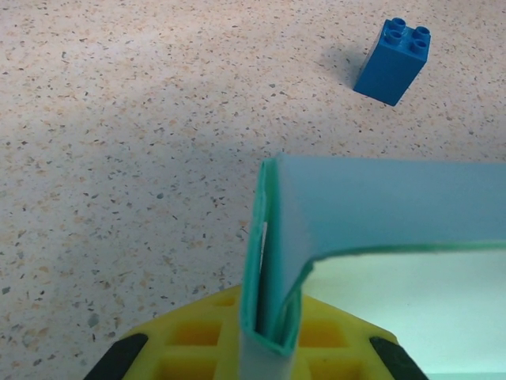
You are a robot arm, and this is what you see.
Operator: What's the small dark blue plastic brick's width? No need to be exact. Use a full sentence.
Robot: The width of the small dark blue plastic brick is 3 centimetres.
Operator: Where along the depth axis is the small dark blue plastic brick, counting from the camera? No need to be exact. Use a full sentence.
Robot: The picture puts the small dark blue plastic brick at a depth of 19 centimetres.
